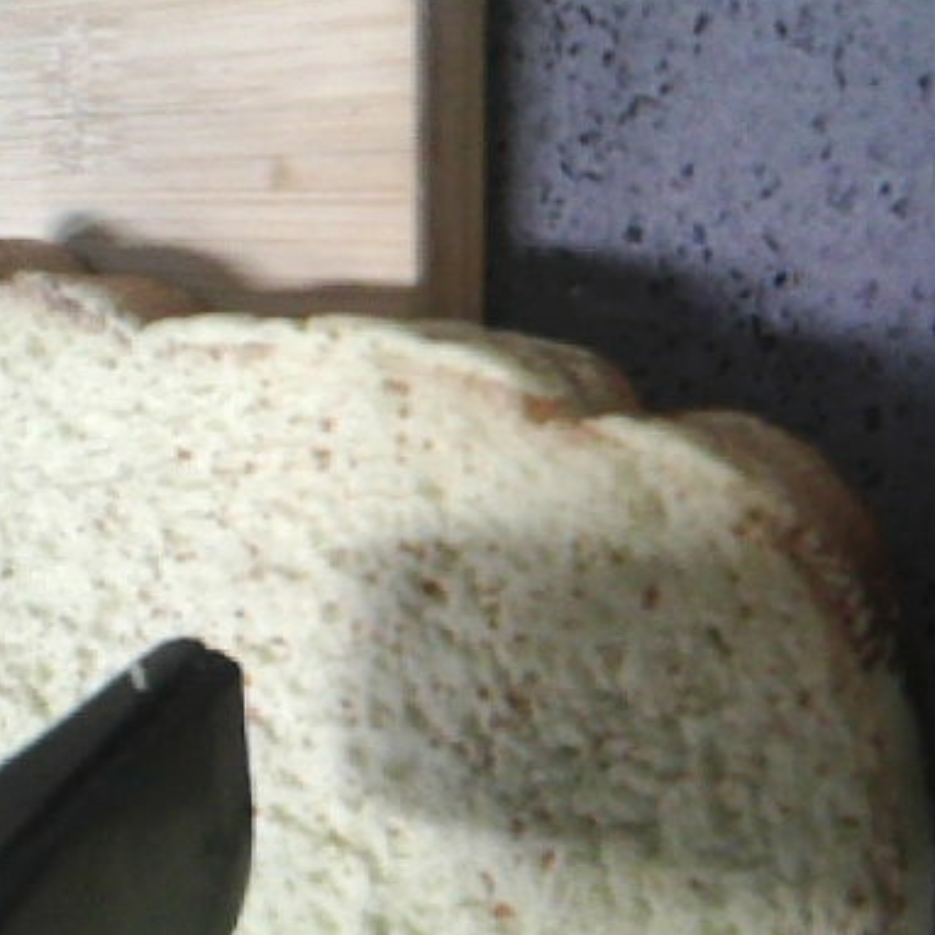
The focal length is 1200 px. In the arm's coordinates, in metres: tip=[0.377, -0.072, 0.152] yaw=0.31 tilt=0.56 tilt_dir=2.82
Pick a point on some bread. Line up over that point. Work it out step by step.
Bread: at (582, 731)
Where the gripper would land: (663, 688)
Offset right in the picture ≈ -0.009 m
Offset up in the picture ≈ -0.005 m
Picture right, in the arm's axes = (cos(yaw), sin(yaw)) = (cos(0.31), sin(0.31)) = (0.952, 0.305)
Picture up, in the arm's axes = (-sin(yaw), cos(yaw)) = (-0.305, 0.952)
Move = offset right × picture right + offset up × picture up = -0.009 × (0.952, 0.305) + (-0.005) × (-0.305, 0.952) = (-0.007, -0.008) m
Goal = tip + move = (0.377, -0.072) + (-0.007, -0.008) = (0.370, -0.080) m
Length of the move = √((-0.007)² + (-0.008)²) = 0.011 m
Already lined up (within 0.02 m)? 0.011 < 0.02, so yes
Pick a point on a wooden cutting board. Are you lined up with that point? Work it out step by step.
Wooden cutting board: at (201, 74)
Where the gripper would land: (663, 688)
Offset right in the picture ≈ -0.075 m
Offset up in the picture ≈ 0.075 m
Picture right, in the arm's axes = (cos(yaw), sin(yaw)) = (cos(0.31), sin(0.31)) = (0.952, 0.305)
Picture up, in the arm's axes = (-sin(yaw), cos(yaw)) = (-0.305, 0.952)
Move = offset right × picture right + offset up × picture up = -0.075 × (0.952, 0.305) + 0.075 × (-0.305, 0.952) = (-0.094, 0.049) m
Goal = tip + move = (0.377, -0.072) + (-0.094, 0.049) = (0.283, -0.023) m
Length of the move = √((-0.094)² + 0.049²) = 0.106 m
Lined up (within 0.02 m)? 0.106 ≥ 0.02, so no
